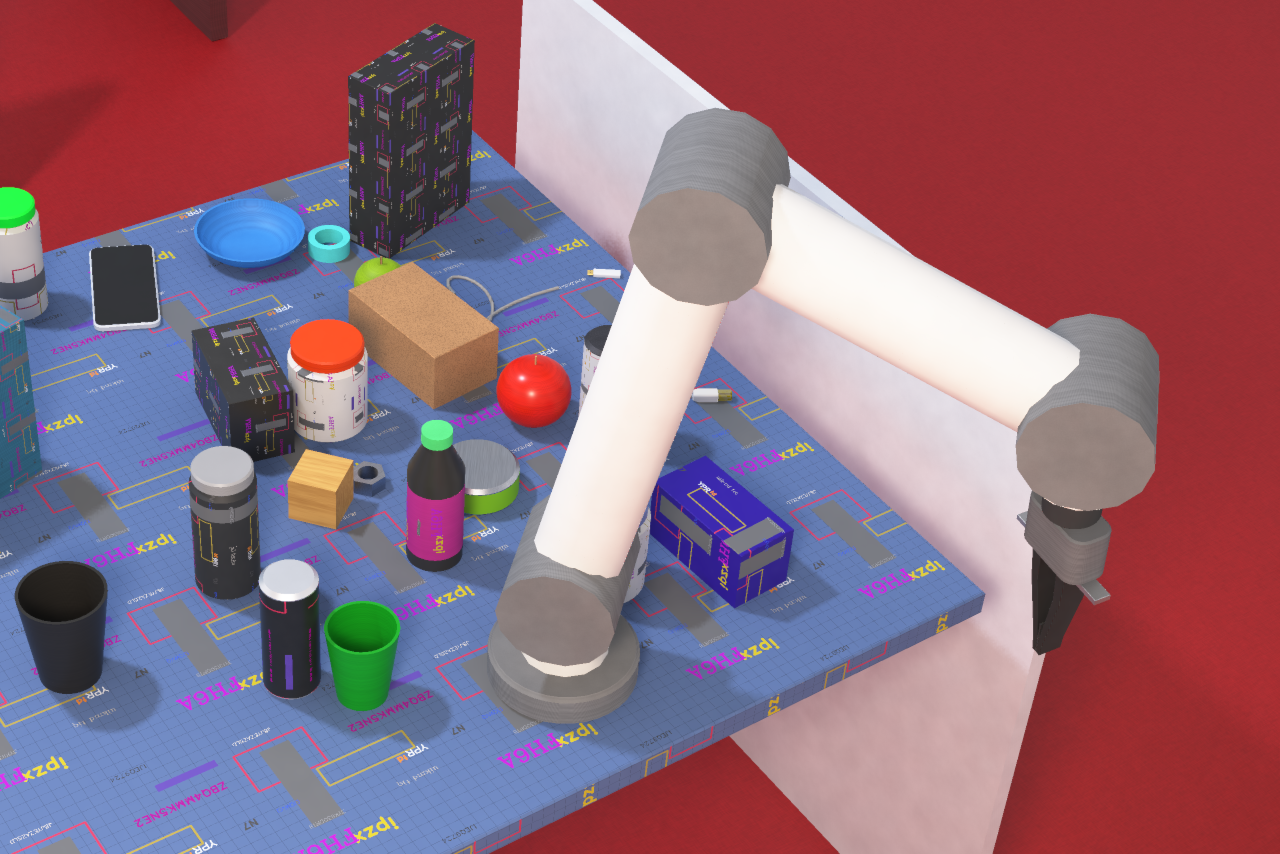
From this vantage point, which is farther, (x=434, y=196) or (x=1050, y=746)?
(x=1050, y=746)

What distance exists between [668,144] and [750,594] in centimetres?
59.3

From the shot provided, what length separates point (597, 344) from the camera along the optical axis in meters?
2.36

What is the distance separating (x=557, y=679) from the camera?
213.3cm

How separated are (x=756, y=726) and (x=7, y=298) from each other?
42.74 inches

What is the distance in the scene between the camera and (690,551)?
2.29 metres

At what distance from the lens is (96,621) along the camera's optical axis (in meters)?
2.08

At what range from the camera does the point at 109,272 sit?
259.5 cm

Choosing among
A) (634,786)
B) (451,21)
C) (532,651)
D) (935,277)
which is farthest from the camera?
(451,21)

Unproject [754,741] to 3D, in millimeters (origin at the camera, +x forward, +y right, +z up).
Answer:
(2990, 147, -404)

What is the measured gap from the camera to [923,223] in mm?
3975

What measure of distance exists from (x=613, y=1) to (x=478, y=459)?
2.28 m

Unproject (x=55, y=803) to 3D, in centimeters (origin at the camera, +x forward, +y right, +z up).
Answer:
(202.4, -50.8, -32.7)

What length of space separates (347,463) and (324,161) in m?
1.76

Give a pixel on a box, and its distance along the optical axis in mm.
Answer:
[410,139], 2597 mm

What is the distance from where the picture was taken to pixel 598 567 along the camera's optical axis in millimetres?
2047

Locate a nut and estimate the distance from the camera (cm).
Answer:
(371, 474), 237.3 cm

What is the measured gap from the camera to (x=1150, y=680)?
3.18 meters
